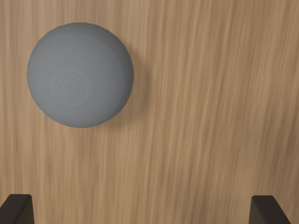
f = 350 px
Seen from the camera, the ball @ (80, 74) lies at a depth of 7.6 inches.
Along the camera's viewing axis, the spot at pixel (4, 193) is 11.5 inches out.
The camera depth at the spot at pixel (23, 143) is 10.9 inches.
In camera coordinates, the spot at pixel (232, 199) has a depth of 11.4 inches.
The distance from the camera to the spot at pixel (218, 166) is 11.0 inches.
